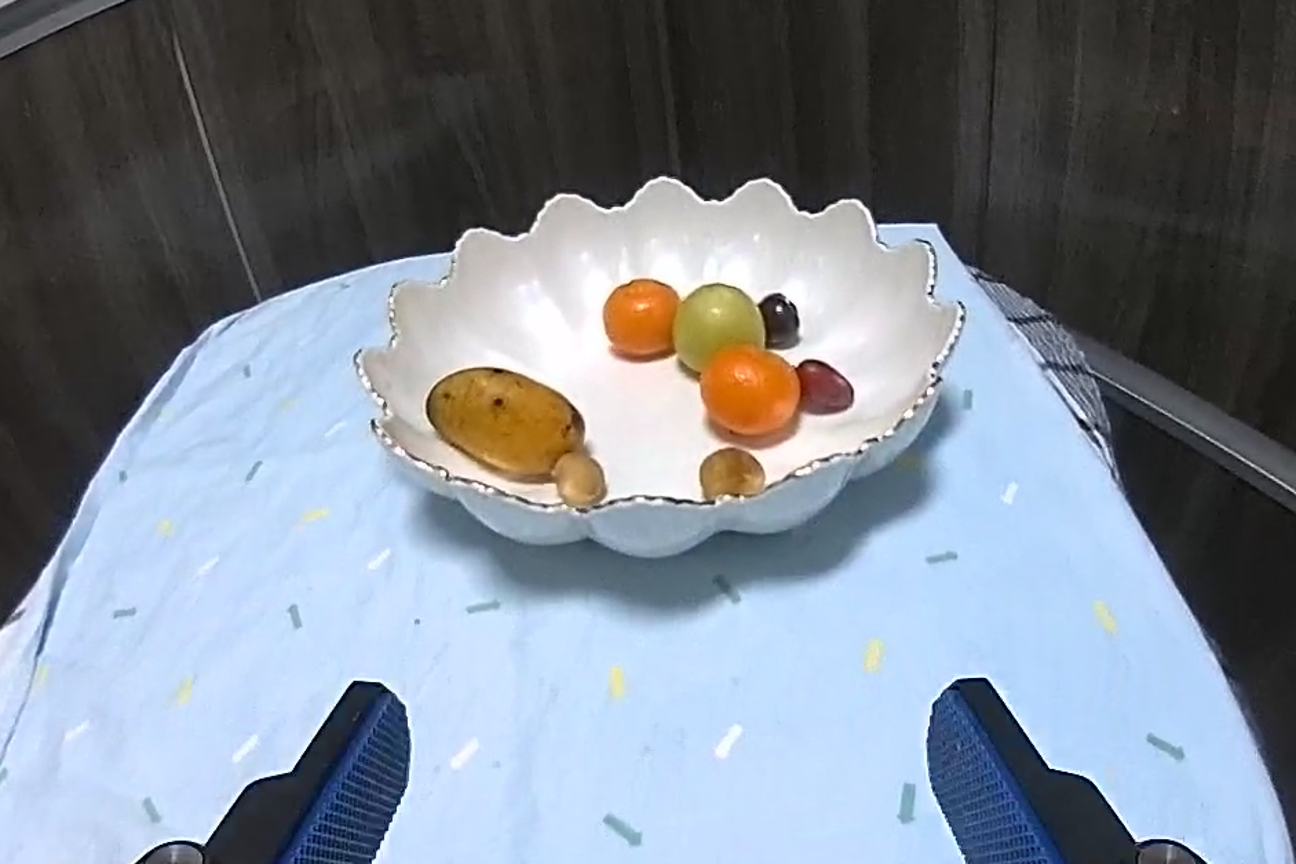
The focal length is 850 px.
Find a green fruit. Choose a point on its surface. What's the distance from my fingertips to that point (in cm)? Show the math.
Where the fingertips would meet: at (672, 699), depth ≈ 12.9 cm
Green fruit: at (718, 328), depth ≈ 42.1 cm
Forward = object depth - fingertip depth = 42.1 - 12.9 = 29.2 cm
Right of the fingertips ≈ 2.5 cm
Down from the fingertips ≈ -10.5 cm
Straight-line distance = √(forward² + right² + down²) = √(29.2² + 2.5² + (-10.5)²) = 31.1 cm
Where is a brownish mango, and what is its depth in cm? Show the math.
Position in the image: (507, 420)
Edges: (434, 386), (570, 454)
Apparent size = √((570 - 434)² + (454 - 386)²) = 152 px
Real size ≈ 7.0 cm
Depth = focal length · real size / apparent size = 850 · 7.0 / 152 = 39.1 cm
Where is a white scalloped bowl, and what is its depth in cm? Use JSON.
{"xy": [518, 301], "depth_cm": 48.1}
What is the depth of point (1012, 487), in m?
0.363
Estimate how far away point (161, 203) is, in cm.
57.1
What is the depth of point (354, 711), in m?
0.101
